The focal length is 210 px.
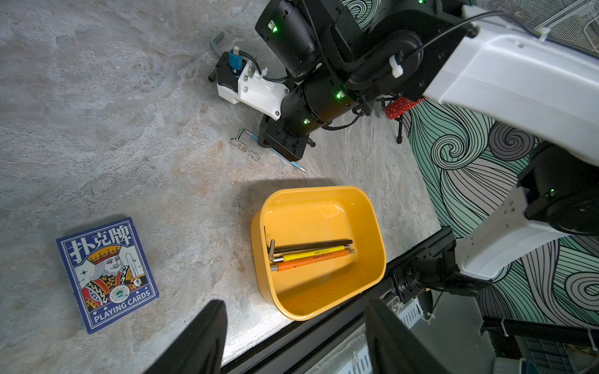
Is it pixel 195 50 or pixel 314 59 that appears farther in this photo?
pixel 195 50

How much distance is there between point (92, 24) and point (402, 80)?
407 millimetres

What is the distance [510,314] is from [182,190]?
0.934 m

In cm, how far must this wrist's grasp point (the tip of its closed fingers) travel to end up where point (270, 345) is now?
26.0

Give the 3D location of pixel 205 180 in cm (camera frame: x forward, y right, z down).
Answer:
(31.2, -13.4, -1.4)

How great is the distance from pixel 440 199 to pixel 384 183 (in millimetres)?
314

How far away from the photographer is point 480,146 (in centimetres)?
63.8

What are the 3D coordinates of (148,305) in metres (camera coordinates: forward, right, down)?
(0.237, -0.167, 0.123)

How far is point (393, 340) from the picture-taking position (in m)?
0.069

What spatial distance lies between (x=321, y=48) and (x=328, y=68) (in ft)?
0.061

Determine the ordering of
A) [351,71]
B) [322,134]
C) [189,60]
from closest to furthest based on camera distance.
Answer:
[351,71], [189,60], [322,134]

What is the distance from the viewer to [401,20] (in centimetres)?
17.3

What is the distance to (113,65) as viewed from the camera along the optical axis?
0.286 m

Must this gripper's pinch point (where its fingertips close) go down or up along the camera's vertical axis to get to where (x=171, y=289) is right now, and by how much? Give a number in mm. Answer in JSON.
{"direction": "down", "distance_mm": 61}

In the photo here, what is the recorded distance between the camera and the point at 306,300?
0.320m

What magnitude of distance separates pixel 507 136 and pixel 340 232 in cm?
58.3

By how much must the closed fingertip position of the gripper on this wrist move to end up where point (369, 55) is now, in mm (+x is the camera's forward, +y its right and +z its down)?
(98, 68, -168)

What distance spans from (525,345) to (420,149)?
65.0cm

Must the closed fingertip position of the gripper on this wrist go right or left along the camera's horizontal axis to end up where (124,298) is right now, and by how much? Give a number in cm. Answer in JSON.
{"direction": "left", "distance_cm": 17.4}

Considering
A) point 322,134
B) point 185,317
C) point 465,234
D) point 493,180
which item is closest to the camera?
point 185,317

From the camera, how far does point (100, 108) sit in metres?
0.265

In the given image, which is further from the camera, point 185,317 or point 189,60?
point 189,60

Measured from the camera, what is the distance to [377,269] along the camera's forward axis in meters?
0.378

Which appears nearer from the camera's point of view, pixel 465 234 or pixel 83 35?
pixel 83 35

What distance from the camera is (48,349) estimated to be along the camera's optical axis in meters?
0.191

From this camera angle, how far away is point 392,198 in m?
0.576

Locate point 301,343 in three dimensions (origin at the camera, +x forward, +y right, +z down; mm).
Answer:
(325, 9, 222)
